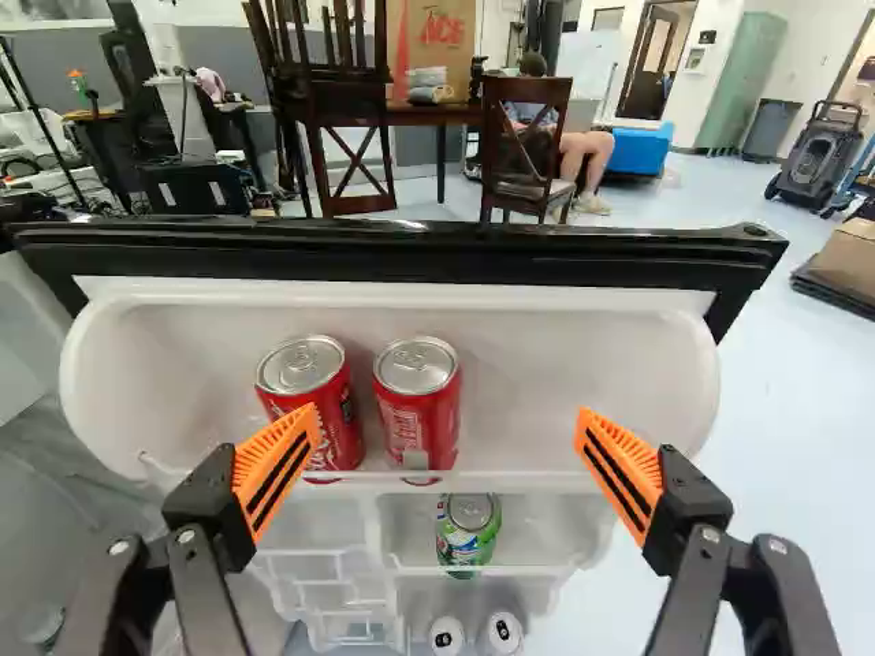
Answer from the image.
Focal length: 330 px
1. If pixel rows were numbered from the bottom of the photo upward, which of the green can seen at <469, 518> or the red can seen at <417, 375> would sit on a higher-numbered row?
the red can
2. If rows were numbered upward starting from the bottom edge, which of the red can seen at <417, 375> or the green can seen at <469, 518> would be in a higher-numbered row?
the red can
